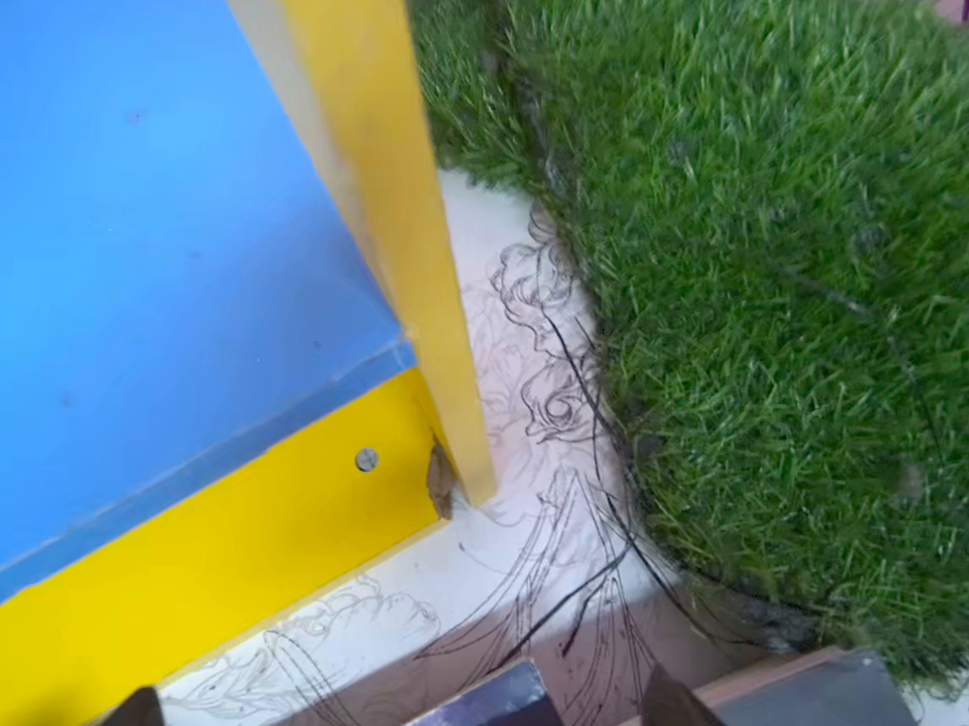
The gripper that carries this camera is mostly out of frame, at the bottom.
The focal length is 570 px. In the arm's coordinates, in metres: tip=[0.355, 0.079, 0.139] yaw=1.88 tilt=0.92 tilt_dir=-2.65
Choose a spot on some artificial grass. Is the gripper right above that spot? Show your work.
Artificial grass: pixel (902, 241)
Where the gripper would land: (480, 703)
Offset right in the image ≈ 0.149 m
Offset up in the image ≈ 0.130 m
Image right, in the arm's axes = (cos(yaw), sin(yaw)) = (cos(1.88), sin(1.88)) = (-0.304, 0.953)
Image up, in the arm's axes = (-sin(yaw), cos(yaw)) = (-0.953, -0.304)
Move = offset right × image right + offset up × image up = 0.149 × (-0.304, 0.953) + 0.130 × (-0.953, -0.304) = (-0.169, 0.102) m
Goal = tip + move = (0.355, 0.079) + (-0.169, 0.102) = (0.186, 0.181) m
Distance to move = √((-0.169)² + 0.102²) = 0.197 m
Lined up (within 0.02 m)? 0.197 ≥ 0.02, so no
